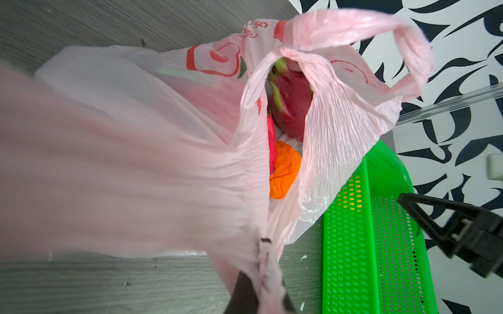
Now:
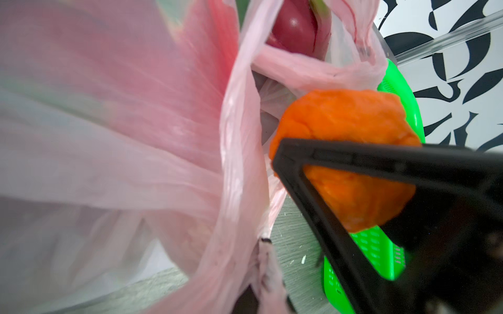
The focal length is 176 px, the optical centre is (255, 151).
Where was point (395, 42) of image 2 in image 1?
hidden
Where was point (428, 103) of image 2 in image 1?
[423, 163]
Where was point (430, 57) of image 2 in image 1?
[420, 122]
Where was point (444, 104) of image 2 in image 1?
[439, 164]
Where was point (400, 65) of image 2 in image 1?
[394, 127]
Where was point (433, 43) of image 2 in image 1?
[421, 111]
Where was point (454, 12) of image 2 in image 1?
[436, 89]
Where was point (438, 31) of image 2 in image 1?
[424, 102]
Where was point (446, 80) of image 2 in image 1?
[437, 143]
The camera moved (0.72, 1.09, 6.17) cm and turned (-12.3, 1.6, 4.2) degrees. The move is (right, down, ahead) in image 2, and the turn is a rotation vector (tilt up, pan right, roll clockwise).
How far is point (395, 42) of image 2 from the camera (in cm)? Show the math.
Match in image 1: hidden, so can't triangulate
Depth ≈ 70.2 cm
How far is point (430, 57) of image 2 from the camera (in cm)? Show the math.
Match in image 1: (420, 122)
Lens distortion: small, but non-square pixels can throw off triangulation
Depth ≈ 69.5 cm
